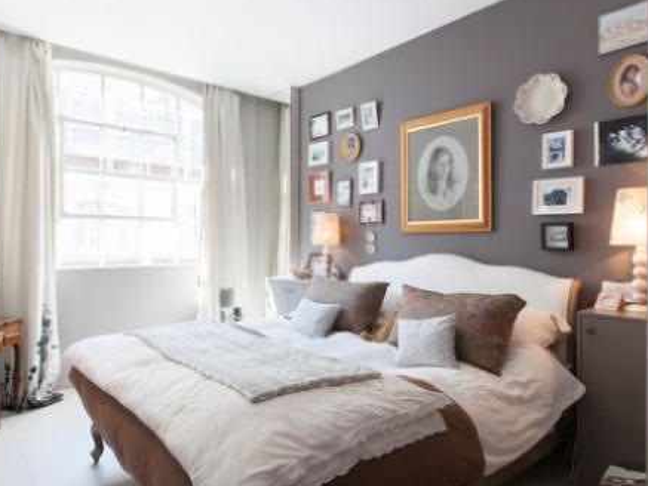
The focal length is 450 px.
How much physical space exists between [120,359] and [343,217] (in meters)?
2.52

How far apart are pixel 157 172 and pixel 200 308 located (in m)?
1.41

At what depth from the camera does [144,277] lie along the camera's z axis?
13.4 feet

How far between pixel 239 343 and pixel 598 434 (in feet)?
5.95

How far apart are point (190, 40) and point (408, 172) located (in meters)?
2.01

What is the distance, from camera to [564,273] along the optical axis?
9.17ft

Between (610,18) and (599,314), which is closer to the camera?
(599,314)

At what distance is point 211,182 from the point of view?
442cm

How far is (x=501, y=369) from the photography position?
224cm

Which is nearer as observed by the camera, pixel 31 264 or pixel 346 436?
pixel 346 436

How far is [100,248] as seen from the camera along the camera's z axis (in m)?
3.90

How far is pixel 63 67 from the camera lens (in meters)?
3.68

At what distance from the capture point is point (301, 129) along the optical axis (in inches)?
180

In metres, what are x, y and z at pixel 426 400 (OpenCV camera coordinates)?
(0.37, 0.58, 1.66)

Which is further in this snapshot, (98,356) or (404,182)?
(404,182)

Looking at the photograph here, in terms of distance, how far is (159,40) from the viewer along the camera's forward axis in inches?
137

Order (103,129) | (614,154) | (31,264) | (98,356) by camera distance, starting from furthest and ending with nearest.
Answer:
(103,129), (31,264), (614,154), (98,356)

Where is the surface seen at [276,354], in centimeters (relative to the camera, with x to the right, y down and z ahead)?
(-23, 53, 208)

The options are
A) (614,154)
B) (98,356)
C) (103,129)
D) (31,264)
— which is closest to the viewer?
(98,356)

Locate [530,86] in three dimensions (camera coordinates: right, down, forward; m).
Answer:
(1.28, -0.98, 2.96)

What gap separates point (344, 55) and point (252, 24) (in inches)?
36.1

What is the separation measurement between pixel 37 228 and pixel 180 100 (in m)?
1.91

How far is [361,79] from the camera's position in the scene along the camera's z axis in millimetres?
4021
